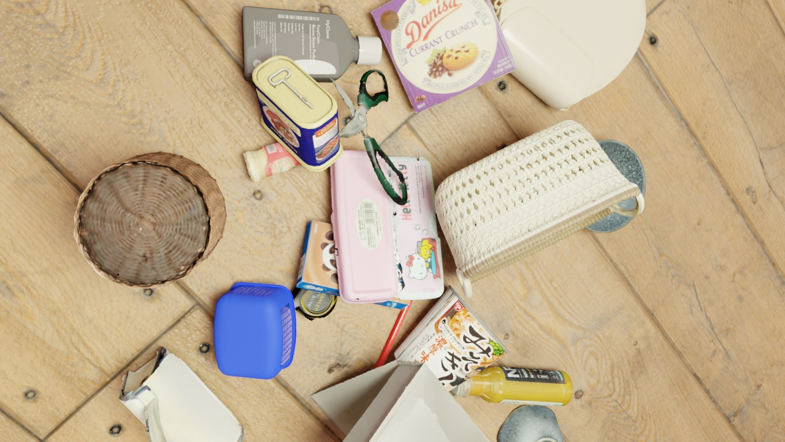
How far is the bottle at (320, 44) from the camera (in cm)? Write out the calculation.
Edges: (242, 43), (382, 45)
Real span ≈ 17.8 cm
Span in pixels = √((382 − 242)² + (45 − 43)²) = 140 px
Focal length ≈ 560 px
Depth = focal length × real span / span in pixels = 560 × 17.8 / 140 = 71.2 cm
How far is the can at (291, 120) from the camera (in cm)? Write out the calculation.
Edges: (253, 69), (341, 154)
Real span ≈ 14.5 cm
Span in pixels = √((341 − 253)² + (154 − 69)²) = 122 px
Depth = focal length × real span / span in pixels = 560 × 14.5 / 122 = 66.6 cm
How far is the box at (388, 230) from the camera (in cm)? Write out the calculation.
Edges: (364, 151), (364, 303)
Real span ≈ 20.0 cm
Span in pixels = 303 − 151 = 152 px
Depth = focal length × real span / span in pixels = 560 × 20.0 / 152 = 73.7 cm
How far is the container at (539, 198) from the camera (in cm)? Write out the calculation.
Edges: (456, 272), (637, 184)
Real span ≈ 25.9 cm
Span in pixels = √((637 − 456)² + (272 − 184)²) = 201 px
Depth = focal length × real span / span in pixels = 560 × 25.9 / 201 = 72.2 cm
